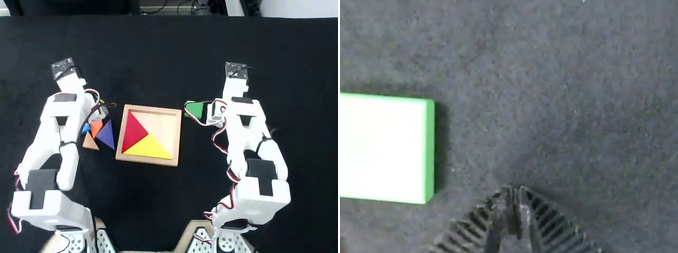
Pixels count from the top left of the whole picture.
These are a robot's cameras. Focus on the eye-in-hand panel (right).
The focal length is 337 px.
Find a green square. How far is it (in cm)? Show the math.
Pixel: (378, 148)
Endpoints: (375, 199), (378, 95)
Size in pixels = √((378 - 375)² + (199 - 95)²) = 104 px
True size ≈ 3.6 cm
Depth = focal length · true size / size in pixels = 337 · 3.6 / 104 = 11.7 cm
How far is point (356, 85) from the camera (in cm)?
12.1
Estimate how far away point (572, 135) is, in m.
0.119
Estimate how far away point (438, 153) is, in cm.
12.3
